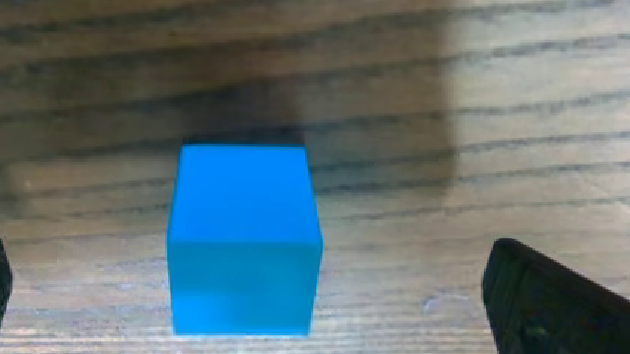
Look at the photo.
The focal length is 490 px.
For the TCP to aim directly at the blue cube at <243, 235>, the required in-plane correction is 0.0 cm to the left and 1.9 cm up.
